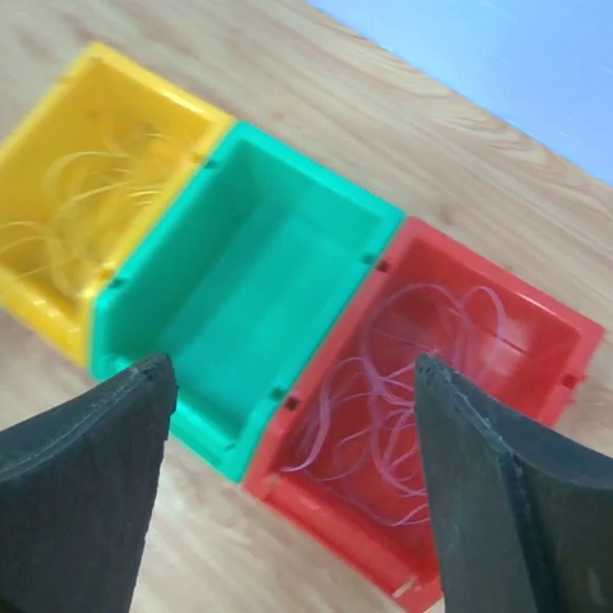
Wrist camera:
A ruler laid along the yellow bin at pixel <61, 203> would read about 18 centimetres.
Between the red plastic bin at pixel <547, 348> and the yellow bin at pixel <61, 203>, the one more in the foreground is the red plastic bin.
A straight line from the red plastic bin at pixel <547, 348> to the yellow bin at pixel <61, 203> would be 34 centimetres long.
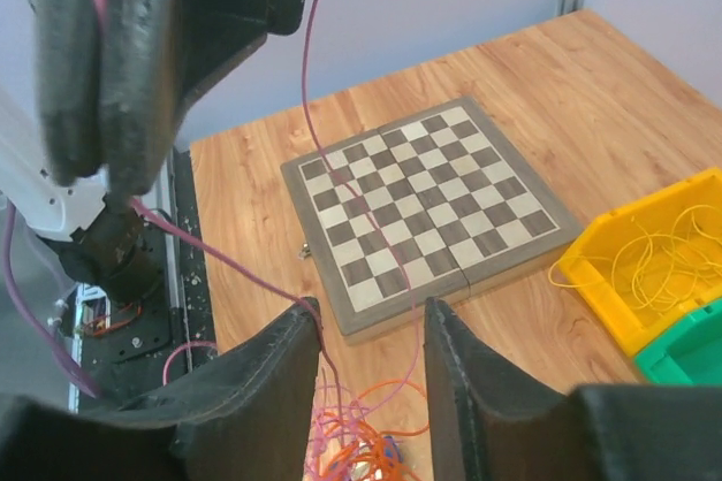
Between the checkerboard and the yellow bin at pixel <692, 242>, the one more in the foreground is the yellow bin.
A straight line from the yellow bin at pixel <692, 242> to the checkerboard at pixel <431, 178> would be 30 centimetres long.
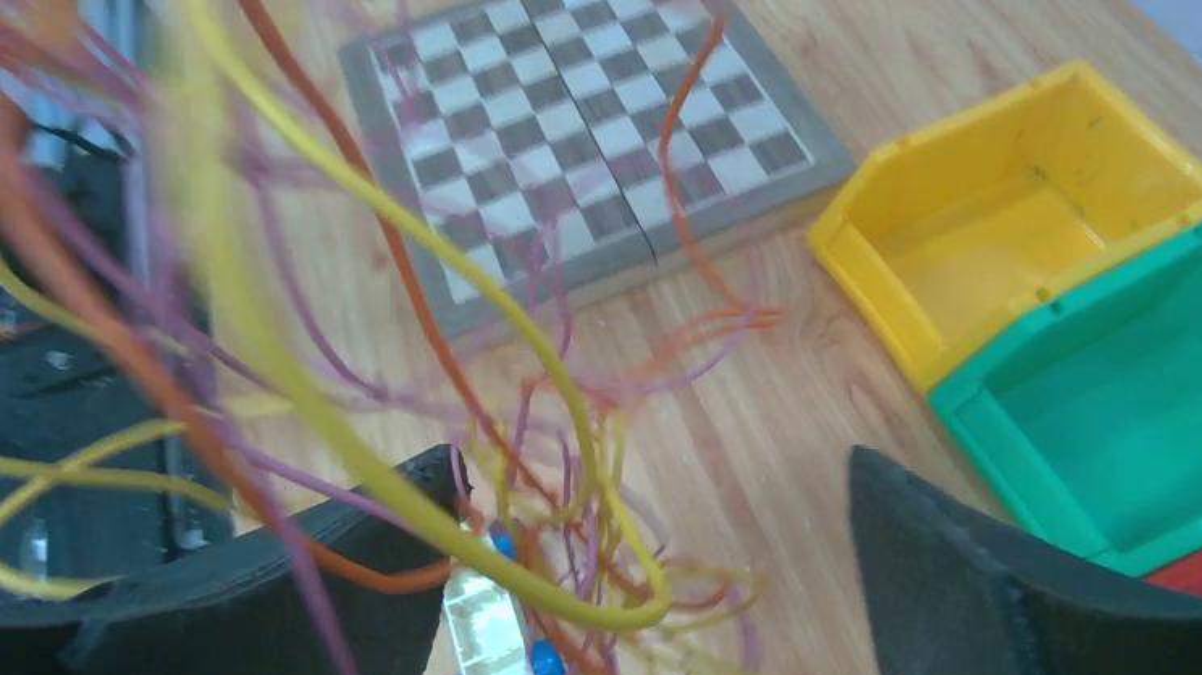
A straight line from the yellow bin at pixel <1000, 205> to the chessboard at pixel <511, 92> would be 34 centimetres long.
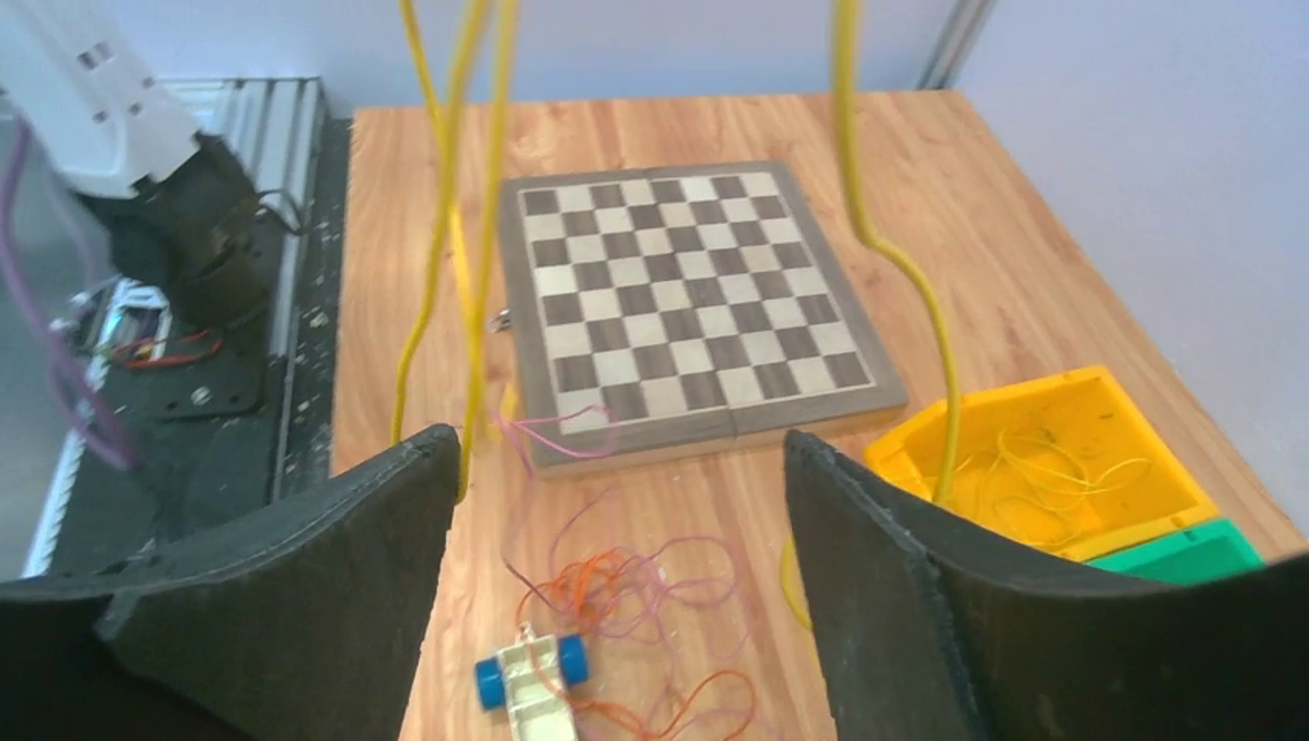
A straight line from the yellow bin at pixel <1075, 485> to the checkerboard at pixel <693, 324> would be 32 centimetres long.
